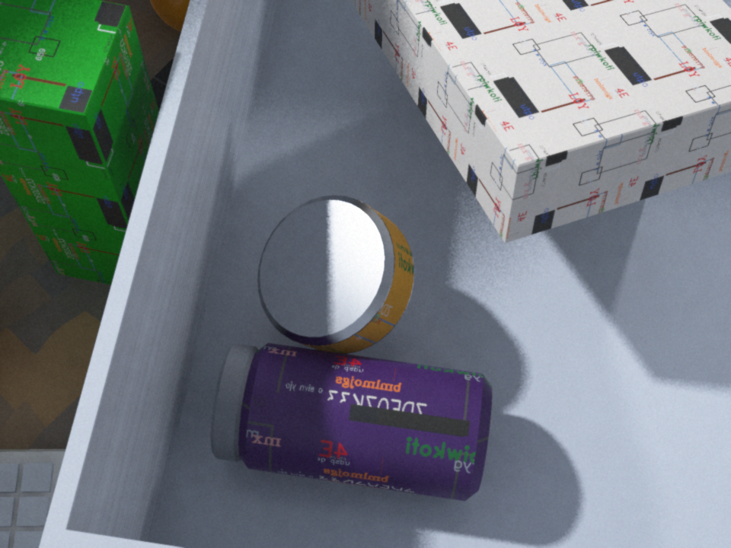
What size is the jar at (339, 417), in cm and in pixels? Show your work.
Real size: about 14.4 cm
Opposite edges: (214, 400), (487, 439)
Apparent size = sqrt((487 - 214)^2 + (439 - 400)^2) = 276 px
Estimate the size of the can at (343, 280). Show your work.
Real size: about 8.7 cm
Opposite edges: (268, 237), (402, 314)
Apparent size = sqrt((402 - 268)^2 + (314 - 237)^2) = 155 px
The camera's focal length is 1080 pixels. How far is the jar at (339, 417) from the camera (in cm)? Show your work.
Depth = focal length * real size / apparent size = 1080 * 14.4 / 276 = 56.3 cm
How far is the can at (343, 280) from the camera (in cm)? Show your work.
Depth = focal length * real size / apparent size = 1080 * 8.7 / 155 = 60.6 cm
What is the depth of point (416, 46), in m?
0.60
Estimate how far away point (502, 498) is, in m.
0.61
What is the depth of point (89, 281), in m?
0.67
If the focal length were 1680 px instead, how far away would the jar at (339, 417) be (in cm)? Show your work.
Depth = focal length * real size / apparent size = 1680 * 14.4 / 276 = 87.7 cm
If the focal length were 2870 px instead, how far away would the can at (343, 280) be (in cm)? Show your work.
Depth = focal length * real size / apparent size = 2870 * 8.7 / 155 = 161.1 cm
